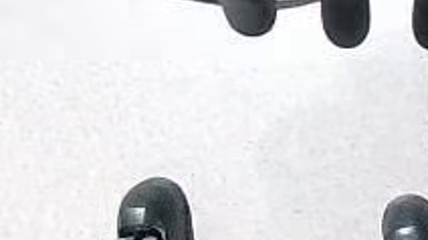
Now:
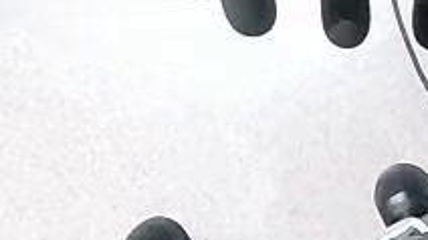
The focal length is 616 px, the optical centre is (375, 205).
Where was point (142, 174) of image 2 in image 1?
[157, 131]
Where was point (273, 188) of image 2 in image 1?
[283, 182]
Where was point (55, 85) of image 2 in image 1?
[94, 18]
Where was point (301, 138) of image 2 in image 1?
[325, 142]
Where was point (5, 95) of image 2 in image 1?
[39, 13]
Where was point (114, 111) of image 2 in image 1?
[146, 62]
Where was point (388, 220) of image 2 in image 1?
out of view
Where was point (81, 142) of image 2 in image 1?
[105, 81]
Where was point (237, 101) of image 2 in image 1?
[272, 89]
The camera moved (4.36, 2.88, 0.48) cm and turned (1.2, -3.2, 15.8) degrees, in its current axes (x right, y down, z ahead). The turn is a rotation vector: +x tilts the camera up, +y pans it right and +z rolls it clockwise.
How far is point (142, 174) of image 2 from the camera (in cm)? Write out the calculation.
In image 1: (157, 131)
Lens distortion: small
Corrected for the turn = (157, 131) rotated by (-1.2, 3.2, -15.8) degrees = (185, 201)
Parallax in x = 185 - 142 = 43 px
Pixels from centre = 185 - 375 = -190 px
Depth = (focal length × move right - pixels from centre × move ahead) / parallax = (616 × 4.36 - (-190) × 0.48) / 43 = (2685.76 - (-91.2)) / 43 = 2776.96 / 43 = 64.6 cm
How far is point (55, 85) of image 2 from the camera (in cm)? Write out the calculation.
In image 1: (94, 18)
Lens distortion: too large to triangulate
Depth ≈ 66.3 cm
